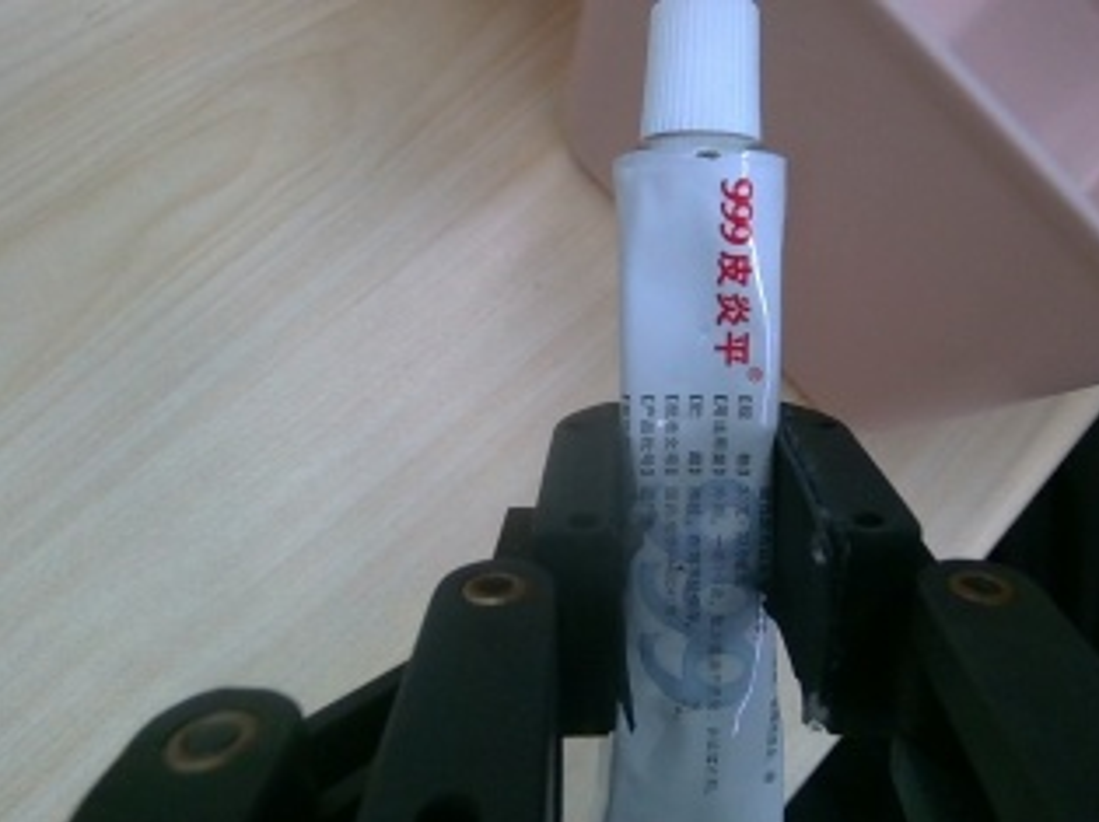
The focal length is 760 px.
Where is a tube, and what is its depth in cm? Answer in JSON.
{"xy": [698, 753], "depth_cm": 9.5}
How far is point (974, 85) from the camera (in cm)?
11.8
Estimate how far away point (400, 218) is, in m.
0.222
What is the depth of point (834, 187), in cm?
15.7
